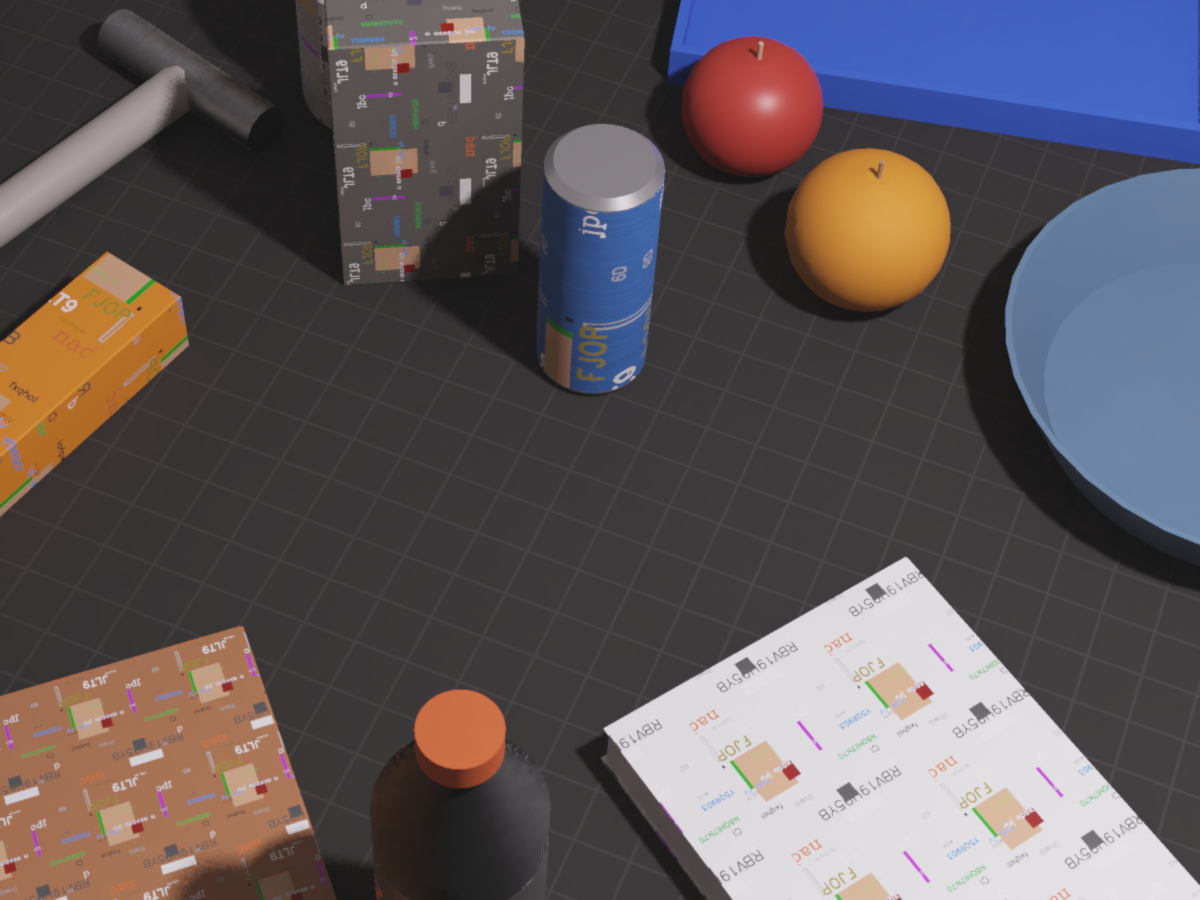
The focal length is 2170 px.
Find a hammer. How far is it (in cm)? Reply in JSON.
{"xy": [137, 119], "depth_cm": 110.1}
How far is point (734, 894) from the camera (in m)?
0.856
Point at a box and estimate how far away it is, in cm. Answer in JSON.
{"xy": [426, 136], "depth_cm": 99.5}
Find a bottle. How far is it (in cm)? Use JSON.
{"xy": [460, 810], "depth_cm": 72.8}
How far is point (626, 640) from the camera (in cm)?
95.5
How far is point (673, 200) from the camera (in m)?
1.116
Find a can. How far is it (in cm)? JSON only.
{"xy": [597, 256], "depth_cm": 95.4}
